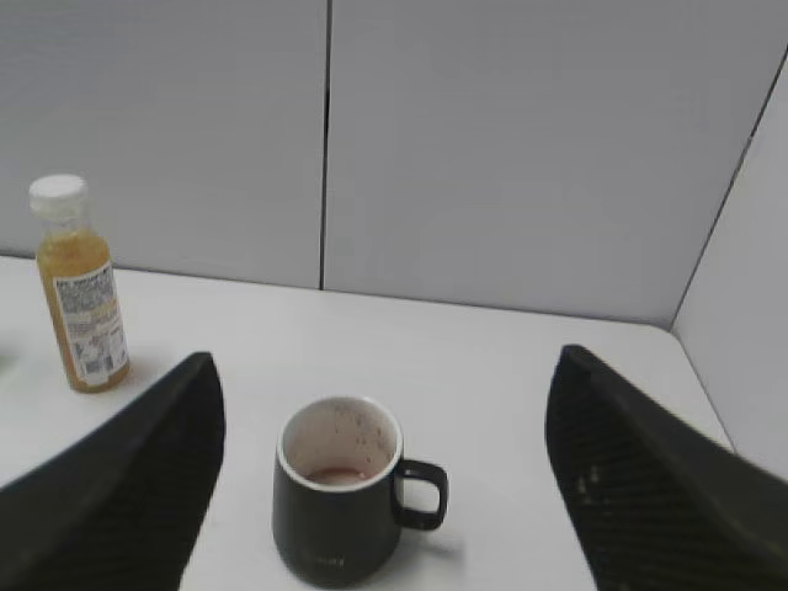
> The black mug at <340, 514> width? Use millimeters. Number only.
104
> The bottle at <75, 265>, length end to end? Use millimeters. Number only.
182
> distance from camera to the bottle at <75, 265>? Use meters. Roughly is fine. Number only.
0.46
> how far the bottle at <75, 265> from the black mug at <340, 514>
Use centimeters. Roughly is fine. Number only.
28
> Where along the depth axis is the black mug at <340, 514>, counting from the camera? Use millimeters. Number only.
354
